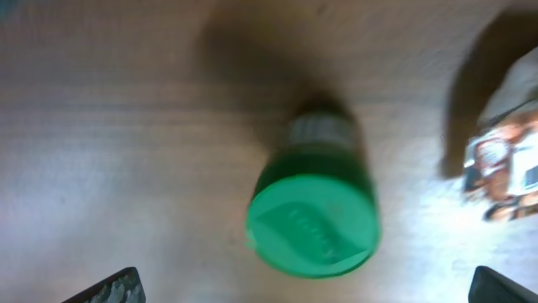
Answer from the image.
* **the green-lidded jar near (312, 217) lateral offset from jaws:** 2 millimeters right.
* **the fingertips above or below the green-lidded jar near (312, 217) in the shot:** Below.
